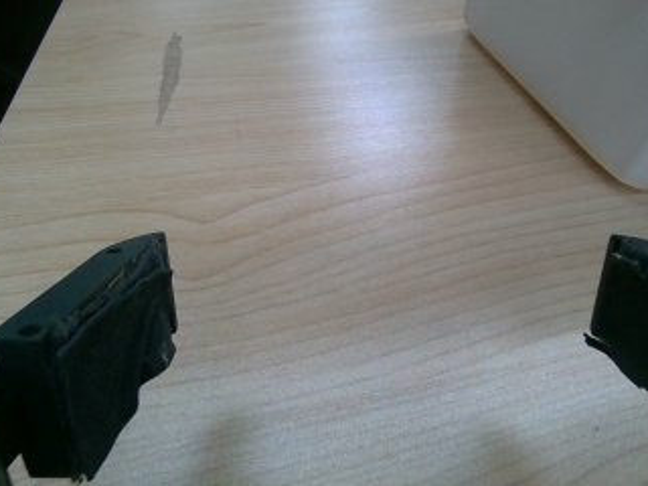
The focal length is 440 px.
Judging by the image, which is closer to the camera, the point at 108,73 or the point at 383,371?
the point at 383,371

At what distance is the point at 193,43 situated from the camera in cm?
26.0

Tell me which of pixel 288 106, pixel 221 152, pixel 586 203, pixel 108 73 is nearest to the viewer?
pixel 586 203

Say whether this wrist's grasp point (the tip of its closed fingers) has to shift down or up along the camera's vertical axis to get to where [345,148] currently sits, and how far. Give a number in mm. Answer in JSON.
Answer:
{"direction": "up", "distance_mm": 49}

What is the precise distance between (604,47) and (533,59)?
45 millimetres

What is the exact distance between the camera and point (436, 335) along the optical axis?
5.18 inches

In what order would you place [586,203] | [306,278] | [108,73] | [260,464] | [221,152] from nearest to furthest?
[260,464], [306,278], [586,203], [221,152], [108,73]

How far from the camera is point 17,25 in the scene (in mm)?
810

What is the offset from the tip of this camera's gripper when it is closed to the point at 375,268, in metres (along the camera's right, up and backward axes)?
(0.004, -0.001, -0.036)

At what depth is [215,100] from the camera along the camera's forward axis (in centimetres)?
22.0

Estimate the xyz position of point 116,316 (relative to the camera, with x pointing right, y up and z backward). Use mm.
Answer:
(-33, -12, -71)

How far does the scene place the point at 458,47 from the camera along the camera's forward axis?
10.12 inches

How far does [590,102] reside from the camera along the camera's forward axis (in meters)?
0.175

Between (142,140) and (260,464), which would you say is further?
(142,140)

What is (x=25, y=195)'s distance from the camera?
0.571 ft

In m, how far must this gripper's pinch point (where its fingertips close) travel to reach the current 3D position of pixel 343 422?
0.040

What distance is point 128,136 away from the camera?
0.654ft

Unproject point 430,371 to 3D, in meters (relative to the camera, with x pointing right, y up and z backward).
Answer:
(0.030, -0.037, -0.124)

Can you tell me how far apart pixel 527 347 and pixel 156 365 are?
103mm

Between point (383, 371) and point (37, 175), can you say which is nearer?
point (383, 371)

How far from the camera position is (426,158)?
0.188 metres

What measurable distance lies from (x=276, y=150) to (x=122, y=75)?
108 mm

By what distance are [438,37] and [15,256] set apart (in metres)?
0.247

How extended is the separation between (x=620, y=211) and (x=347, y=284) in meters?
0.112

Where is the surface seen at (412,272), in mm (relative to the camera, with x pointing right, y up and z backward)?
(30, -10, -148)

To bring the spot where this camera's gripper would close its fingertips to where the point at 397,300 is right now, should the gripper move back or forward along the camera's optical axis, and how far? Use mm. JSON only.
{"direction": "forward", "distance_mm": 27}

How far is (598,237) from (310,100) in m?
0.142
